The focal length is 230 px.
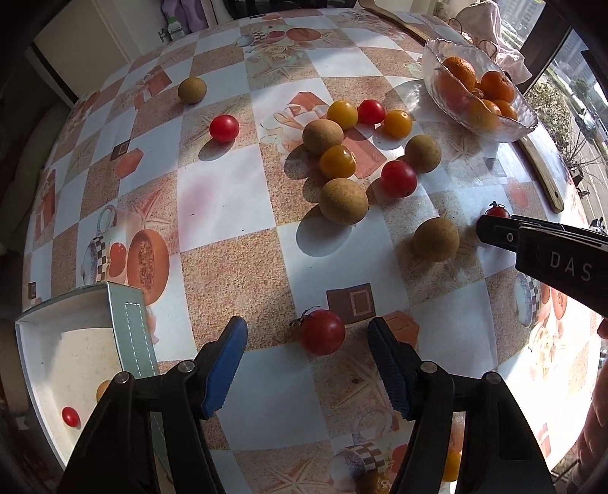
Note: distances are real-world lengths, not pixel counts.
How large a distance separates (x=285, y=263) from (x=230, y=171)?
0.074m

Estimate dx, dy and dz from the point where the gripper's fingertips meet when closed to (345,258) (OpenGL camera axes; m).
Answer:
(0.023, 0.035, 0.000)

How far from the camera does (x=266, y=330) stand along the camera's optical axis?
0.406 ft

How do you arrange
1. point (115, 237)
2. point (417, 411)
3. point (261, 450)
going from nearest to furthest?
point (417, 411) → point (261, 450) → point (115, 237)

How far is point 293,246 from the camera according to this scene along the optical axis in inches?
5.23

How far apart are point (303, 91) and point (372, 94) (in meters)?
0.060

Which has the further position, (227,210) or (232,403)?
(227,210)

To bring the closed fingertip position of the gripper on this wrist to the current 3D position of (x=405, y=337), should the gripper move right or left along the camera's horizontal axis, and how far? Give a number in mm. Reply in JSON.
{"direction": "right", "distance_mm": 57}

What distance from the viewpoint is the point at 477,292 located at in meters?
0.124

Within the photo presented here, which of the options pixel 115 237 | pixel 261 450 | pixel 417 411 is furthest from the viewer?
pixel 115 237

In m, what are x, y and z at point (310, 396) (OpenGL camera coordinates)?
(0.003, -0.076, -0.115)

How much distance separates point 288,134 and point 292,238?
0.255 ft

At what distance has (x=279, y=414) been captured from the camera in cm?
11.3

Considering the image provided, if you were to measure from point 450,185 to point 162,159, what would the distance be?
220 mm

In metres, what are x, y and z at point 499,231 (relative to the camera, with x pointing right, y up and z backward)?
(0.116, 0.017, -0.105)

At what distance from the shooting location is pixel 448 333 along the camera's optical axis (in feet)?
0.393

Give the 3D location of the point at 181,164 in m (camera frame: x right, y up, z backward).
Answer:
(-0.093, 0.071, -0.147)

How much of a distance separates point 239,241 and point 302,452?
0.444 ft

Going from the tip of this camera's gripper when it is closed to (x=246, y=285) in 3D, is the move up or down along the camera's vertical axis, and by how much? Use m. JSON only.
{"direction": "up", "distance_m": 0.020}

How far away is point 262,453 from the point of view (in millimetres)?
107

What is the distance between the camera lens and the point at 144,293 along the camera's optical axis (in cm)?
12.9

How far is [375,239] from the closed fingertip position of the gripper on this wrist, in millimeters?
62

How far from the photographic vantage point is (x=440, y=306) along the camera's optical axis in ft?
0.405

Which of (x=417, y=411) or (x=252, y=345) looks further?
(x=252, y=345)

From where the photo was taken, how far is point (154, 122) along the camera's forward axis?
0.528ft

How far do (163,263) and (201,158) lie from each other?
0.261ft

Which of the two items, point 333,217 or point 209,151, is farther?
point 209,151
